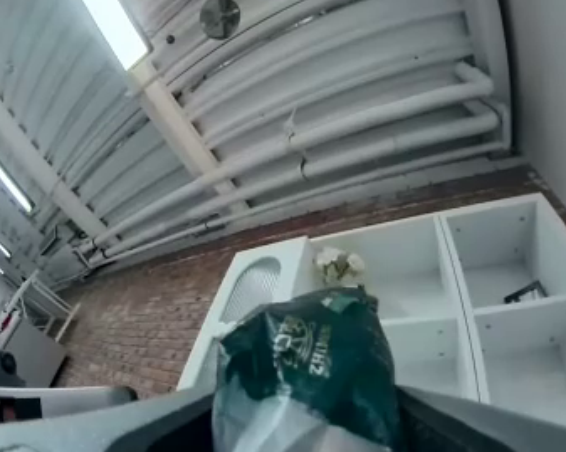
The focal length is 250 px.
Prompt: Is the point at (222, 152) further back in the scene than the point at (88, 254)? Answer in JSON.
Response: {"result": false}

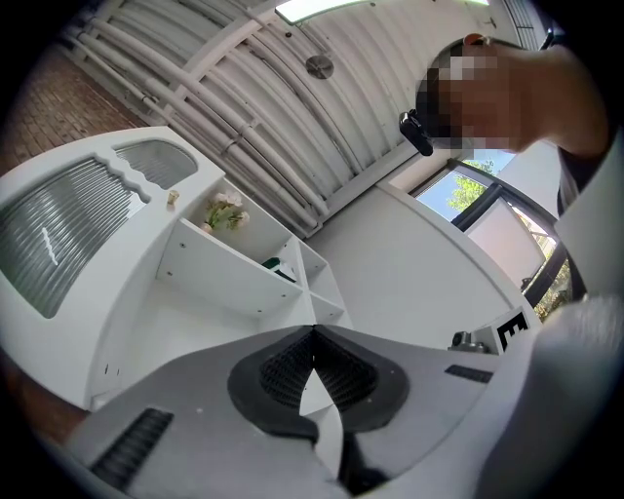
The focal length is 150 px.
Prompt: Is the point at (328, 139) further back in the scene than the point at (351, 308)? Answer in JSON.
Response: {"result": true}

